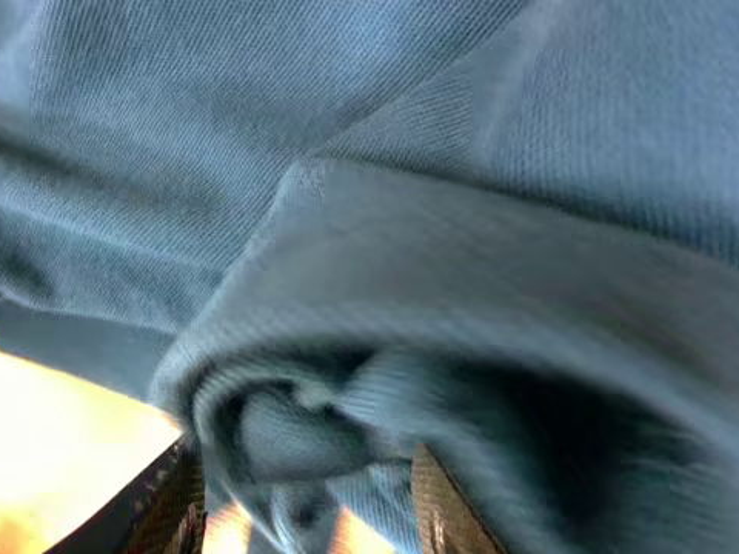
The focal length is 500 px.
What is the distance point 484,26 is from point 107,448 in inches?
10.07

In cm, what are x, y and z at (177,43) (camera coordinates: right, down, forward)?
(-4.7, -5.7, 11.7)

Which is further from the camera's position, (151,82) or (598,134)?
(151,82)

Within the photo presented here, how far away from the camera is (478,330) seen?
3.62 inches

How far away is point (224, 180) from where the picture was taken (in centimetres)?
12.8

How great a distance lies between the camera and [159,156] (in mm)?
129

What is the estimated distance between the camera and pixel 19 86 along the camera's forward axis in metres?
0.127

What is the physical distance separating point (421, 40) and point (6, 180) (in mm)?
120

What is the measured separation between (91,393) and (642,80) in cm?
25.0

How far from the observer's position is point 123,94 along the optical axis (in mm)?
124

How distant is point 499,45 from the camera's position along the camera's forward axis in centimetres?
10.2

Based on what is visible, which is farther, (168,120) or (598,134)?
(168,120)

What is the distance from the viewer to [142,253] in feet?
0.444

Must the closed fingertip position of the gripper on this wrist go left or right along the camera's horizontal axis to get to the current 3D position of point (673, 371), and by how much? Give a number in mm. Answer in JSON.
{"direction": "right", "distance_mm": 62}

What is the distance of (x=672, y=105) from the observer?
0.090 m

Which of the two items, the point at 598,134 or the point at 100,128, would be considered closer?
the point at 598,134

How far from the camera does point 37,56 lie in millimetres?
120

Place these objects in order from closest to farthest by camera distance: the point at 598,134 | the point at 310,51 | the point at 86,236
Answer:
the point at 598,134 < the point at 310,51 < the point at 86,236

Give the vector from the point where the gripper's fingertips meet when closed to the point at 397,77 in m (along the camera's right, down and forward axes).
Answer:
(0.016, -0.079, 0.018)

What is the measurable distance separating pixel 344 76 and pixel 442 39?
2.3cm

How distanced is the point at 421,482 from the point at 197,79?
0.345 ft

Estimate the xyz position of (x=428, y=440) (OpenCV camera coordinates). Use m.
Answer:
(0.011, 0.030, 0.093)

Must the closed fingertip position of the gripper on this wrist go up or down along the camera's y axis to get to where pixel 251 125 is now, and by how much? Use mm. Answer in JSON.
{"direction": "up", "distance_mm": 72}

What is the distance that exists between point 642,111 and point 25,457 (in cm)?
35.9

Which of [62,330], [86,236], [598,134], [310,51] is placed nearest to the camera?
[598,134]

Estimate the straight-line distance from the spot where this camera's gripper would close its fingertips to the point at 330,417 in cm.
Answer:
1.7

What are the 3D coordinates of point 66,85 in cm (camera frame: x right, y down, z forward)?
(-8.0, -5.1, 12.3)
